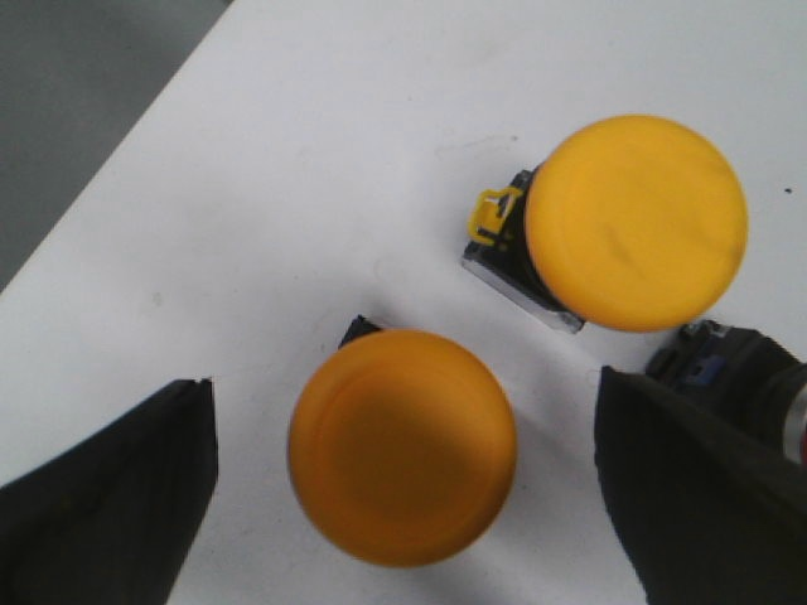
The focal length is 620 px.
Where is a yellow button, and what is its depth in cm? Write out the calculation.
Location: (637, 219)
Edges: (525, 223), (747, 223)
Size in the image = 747 − 525 = 222 px
Real size ≈ 3.8 cm
Distance = focal length × real size / size in the image = 620 × 3.8 / 222 = 10.6 cm
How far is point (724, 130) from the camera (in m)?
0.188
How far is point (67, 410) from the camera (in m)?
0.172
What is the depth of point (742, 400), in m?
0.141
